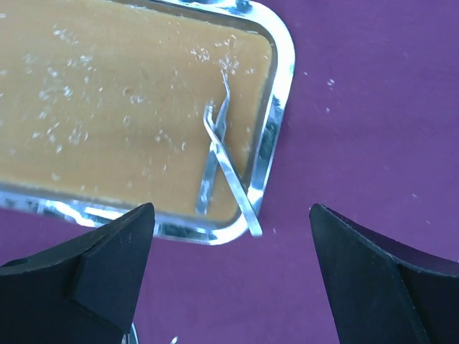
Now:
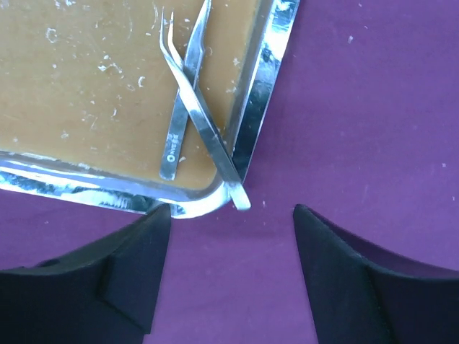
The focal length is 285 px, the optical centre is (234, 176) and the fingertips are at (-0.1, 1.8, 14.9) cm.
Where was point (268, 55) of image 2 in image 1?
[271, 123]
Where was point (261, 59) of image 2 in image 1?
[266, 127]
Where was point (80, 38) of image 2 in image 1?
[144, 121]
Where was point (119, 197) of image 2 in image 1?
[166, 229]
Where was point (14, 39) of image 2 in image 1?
[103, 123]
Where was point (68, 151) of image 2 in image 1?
[131, 196]
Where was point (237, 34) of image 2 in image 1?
[248, 113]
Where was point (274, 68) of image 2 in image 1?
[276, 131]
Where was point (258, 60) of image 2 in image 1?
[263, 127]
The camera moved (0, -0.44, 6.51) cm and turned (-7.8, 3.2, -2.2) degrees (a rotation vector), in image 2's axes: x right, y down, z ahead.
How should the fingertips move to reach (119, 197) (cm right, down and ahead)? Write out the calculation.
Match in image 1: (166, 229)
Lens distortion: small
Corrected for the turn = (166, 229) rotated by (7.8, -3.2, 2.2) degrees = (149, 187)
Parallax in x = 149 − 119 = 30 px
Pixels from centre = 149 − 234 = -85 px
Depth = (focal length × move right − pixels from centre × move ahead) ÷ parallax = (285 × 0 − (-85) × 6.51) ÷ 30 = (0 − (-553.35)) ÷ 30 = 553.35 ÷ 30 = 18.4 cm
Right of the camera = (x − centre x) × depth ÷ focal length = (119 − 234) × 18.4 ÷ 285 = -7.4 cm
Down from the camera = (y − centre y) × depth ÷ focal length = (197 − 176) × 18.4 ÷ 285 = 1.4 cm
Offset = (right, down, depth) − fingertips = (-7.4, 1.4, 18.4) − (-0.1, 1.8, 14.9) = (-7.3, -0.4, 3.5) cm
Would closing now pinch that exact spot? no
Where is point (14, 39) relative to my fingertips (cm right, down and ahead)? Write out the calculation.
Match in image 1: (103, 123)
Lens distortion: small
Corrected for the turn = (103, 123) rotated by (7.8, -3.2, 2.2) degrees = (81, 74)
Parallax in x = 81 − 14 = 67 px
Pixels from centre = 81 − 234 = -153 px
Depth = (focal length × move right − pixels from centre × move ahead) ÷ parallax = (285 × 0 − (-153) × 6.51) ÷ 67 = (0 − (-996.03)) ÷ 67 = 996.03 ÷ 67 = 14.9 cm
Right of the camera ≈ -11.7 cm
Down from the camera ≈ -7.3 cm
Offset = (right, down, depth) − fingertips = (-11.7, -7.3, 14.9) − (-0.1, 1.8, 14.9) = (-11.6, -9.1, 0.0) cm
Would closing now pinch that exact spot? no
